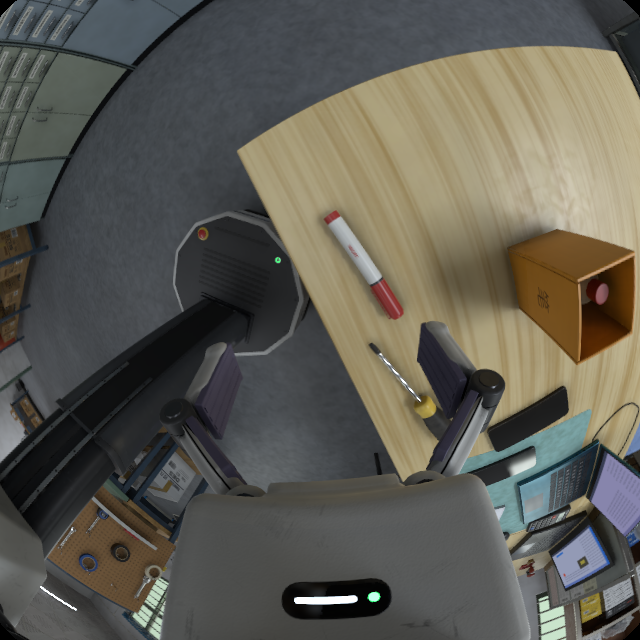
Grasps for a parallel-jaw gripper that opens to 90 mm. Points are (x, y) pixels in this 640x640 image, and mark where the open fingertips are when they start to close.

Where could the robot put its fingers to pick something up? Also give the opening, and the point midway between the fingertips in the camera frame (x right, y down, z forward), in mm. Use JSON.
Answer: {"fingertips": [[352, 273], [381, 255]], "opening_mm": 38, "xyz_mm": [51, -60, 282]}

